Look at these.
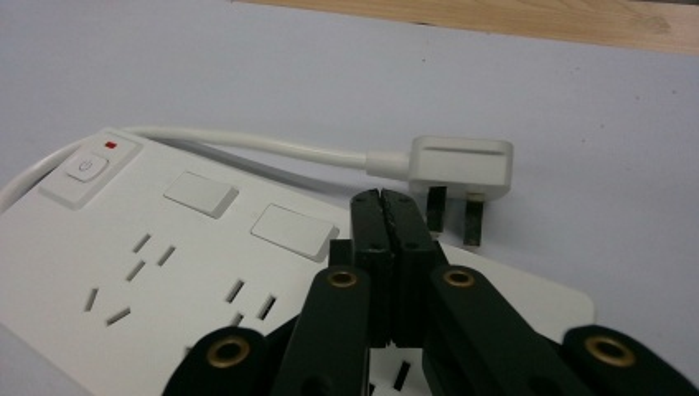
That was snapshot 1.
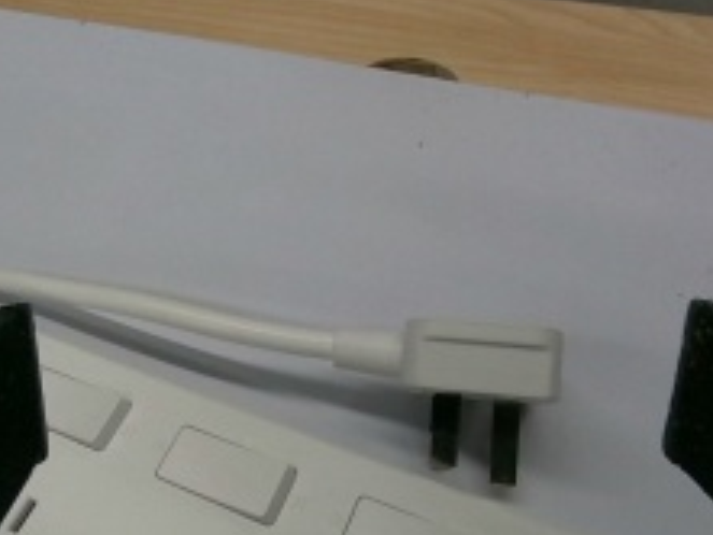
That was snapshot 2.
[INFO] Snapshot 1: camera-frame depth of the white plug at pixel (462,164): 12.2 cm.
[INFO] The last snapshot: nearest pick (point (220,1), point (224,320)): Point (224,320).
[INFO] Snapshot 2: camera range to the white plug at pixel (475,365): 15.8 cm.
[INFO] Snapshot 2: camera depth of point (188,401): 16.3 cm.
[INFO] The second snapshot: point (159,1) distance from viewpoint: 36.4 cm.
